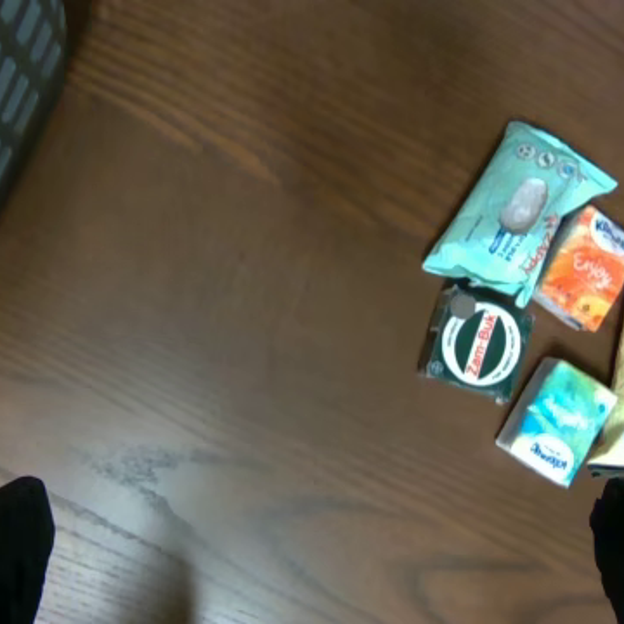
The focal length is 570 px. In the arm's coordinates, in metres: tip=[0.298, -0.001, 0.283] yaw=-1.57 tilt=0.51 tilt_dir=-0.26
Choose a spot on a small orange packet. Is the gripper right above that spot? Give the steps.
Small orange packet: at (597, 252)
Going straight down, the gripper lands at: (253, 377)
Error right in the image ≈ 0.230 m
Error up in the image ≈ 0.089 m
Image right, in the arm's axes = (cos(yaw), sin(yaw)) = (cos(-1.57), sin(-1.57)) = (0.001, -1.000)
Image up, in the arm's axes = (-sin(yaw), cos(yaw)) = (1.000, 0.001)
Move = error right * image right + error up * image up = 0.230 * (0.001, -1.000) + 0.089 * (1.000, 0.001) = (0.089, -0.230) m
Target = tip + move = (0.298, -0.001) + (0.089, -0.230) = (0.387, -0.231) m
Length of the move = sqrt(0.089^2 + (-0.230)^2) = 0.247 m
Lined up (within 0.02 m)? 0.247 >= 0.02, so no
